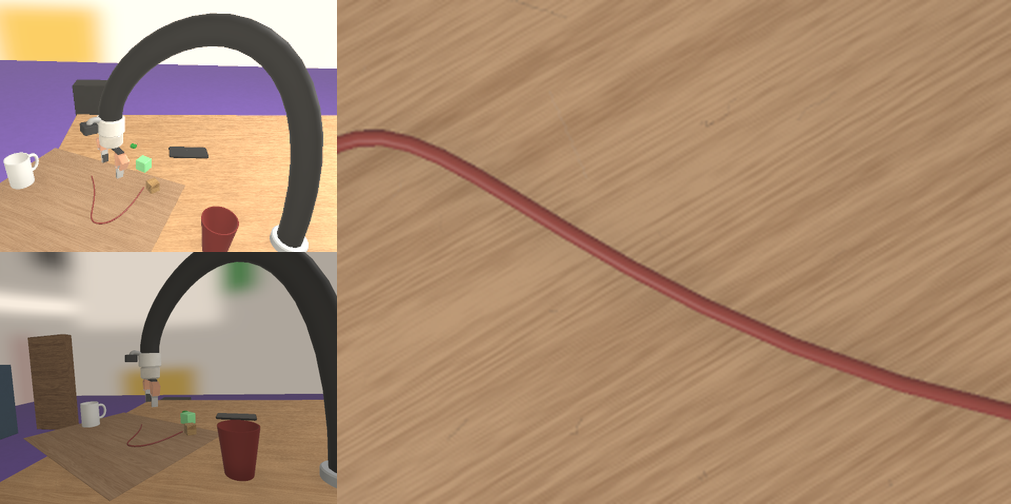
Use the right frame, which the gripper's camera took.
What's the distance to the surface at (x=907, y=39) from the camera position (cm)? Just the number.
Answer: 25.8
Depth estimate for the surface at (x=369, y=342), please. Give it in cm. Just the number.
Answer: 23.2
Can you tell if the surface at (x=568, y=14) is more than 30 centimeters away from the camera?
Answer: No
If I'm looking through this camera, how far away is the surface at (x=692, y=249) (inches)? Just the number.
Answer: 9.8
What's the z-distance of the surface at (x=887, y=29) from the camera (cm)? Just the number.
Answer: 25.7
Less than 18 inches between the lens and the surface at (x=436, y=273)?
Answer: Yes
